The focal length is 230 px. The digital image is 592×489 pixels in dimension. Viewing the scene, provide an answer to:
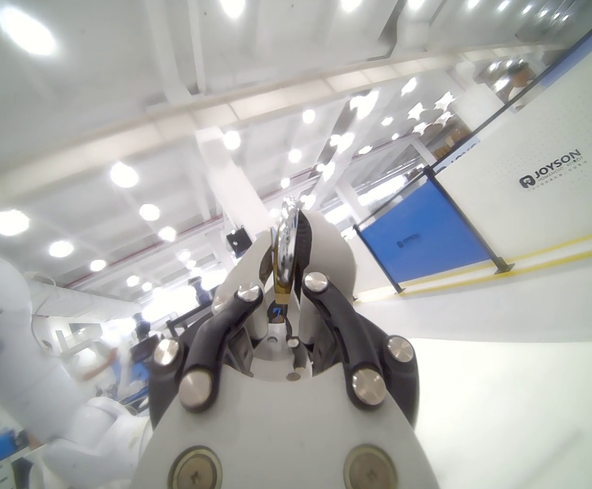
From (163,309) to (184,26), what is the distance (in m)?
6.86

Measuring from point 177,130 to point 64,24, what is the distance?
1.50m

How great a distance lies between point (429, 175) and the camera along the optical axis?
226.2 cm

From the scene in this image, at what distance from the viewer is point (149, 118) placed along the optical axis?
294.7 cm

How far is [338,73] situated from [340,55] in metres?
0.38

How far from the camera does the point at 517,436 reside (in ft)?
0.89

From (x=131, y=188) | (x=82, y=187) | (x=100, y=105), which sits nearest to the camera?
(x=100, y=105)

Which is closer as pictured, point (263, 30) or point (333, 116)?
point (263, 30)

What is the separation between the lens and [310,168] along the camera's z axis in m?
6.18

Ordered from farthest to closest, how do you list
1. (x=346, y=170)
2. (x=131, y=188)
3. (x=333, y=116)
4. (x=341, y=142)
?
(x=346, y=170)
(x=341, y=142)
(x=333, y=116)
(x=131, y=188)

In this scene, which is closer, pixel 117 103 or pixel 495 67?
pixel 117 103

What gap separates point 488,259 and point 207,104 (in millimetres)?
4017

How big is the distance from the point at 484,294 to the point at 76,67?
15.722 feet

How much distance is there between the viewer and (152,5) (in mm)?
2110

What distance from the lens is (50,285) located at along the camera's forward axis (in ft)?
14.41

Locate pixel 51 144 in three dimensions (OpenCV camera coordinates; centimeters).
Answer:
(-312.3, -126.0, 255.0)

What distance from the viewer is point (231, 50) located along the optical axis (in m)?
3.02

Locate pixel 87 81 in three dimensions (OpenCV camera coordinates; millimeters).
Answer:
(-2524, -1973, 2405)

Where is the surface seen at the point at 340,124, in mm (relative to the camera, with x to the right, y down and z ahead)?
(1061, -2921, 5405)

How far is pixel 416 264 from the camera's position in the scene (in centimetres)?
304.5

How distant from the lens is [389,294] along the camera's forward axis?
368.8cm

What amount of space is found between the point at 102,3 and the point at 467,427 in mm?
3853

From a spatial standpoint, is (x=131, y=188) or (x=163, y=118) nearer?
(x=163, y=118)
